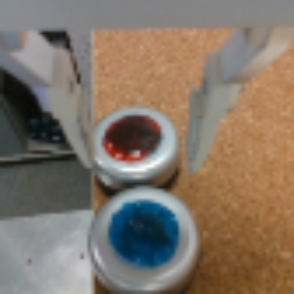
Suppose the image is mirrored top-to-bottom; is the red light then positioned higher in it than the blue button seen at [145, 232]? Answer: no
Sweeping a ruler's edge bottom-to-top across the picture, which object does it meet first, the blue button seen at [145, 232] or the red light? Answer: the blue button
